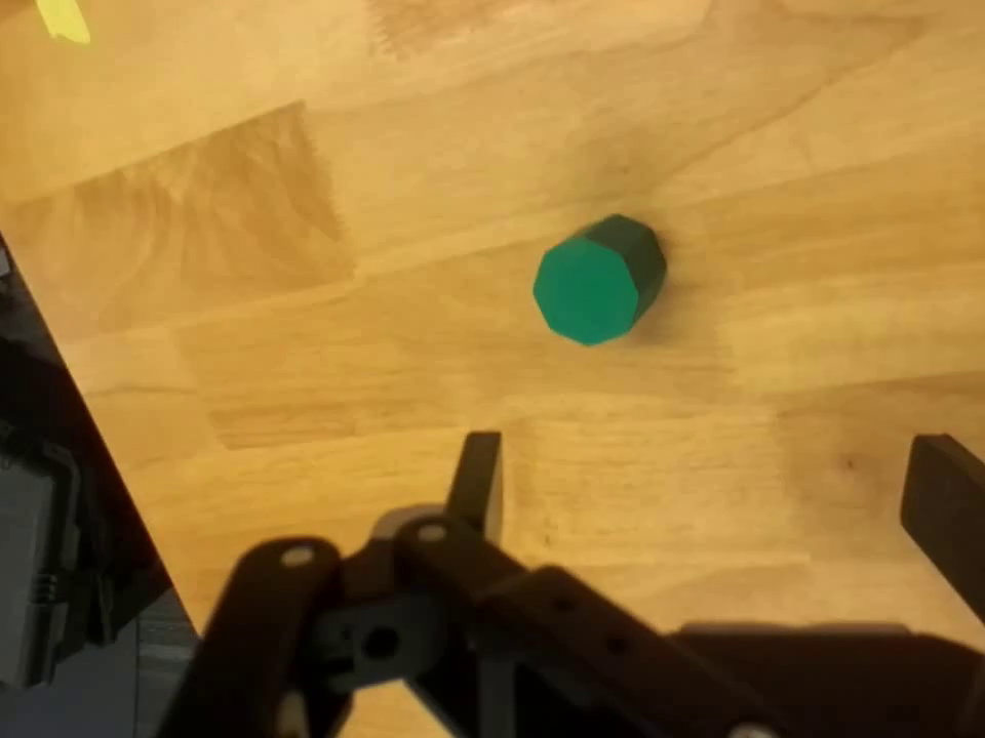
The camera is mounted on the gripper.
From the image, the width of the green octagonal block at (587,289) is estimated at 2.0 in.
